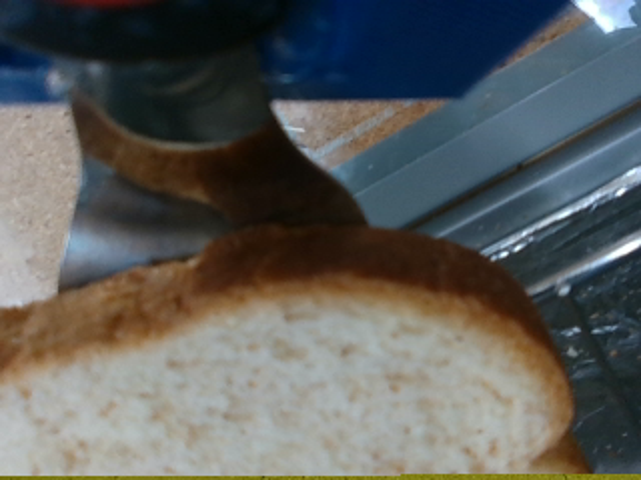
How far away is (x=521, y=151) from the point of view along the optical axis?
0.152m

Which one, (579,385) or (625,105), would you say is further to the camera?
(579,385)

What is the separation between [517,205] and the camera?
14.5 centimetres

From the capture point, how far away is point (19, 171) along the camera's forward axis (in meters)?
0.233

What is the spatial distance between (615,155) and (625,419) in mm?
79

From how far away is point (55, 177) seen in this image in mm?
233

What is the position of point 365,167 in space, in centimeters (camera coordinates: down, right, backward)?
(-1.8, 0.9, -16.0)

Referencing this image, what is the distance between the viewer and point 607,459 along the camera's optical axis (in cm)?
17.6

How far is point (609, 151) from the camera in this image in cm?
14.1

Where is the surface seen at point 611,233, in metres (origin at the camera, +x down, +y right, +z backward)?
(-0.001, 0.066, -0.144)

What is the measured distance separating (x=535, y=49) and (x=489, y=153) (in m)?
0.028

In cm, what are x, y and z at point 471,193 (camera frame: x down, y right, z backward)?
(-1.1, 3.6, -15.4)

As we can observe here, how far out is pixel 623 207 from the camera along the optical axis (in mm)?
142

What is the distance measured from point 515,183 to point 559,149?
0.014 meters

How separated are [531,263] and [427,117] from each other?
0.045 metres

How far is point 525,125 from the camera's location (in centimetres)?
15.2

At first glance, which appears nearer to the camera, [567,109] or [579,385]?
[567,109]

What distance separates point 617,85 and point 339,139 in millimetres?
69

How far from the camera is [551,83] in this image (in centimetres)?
15.1
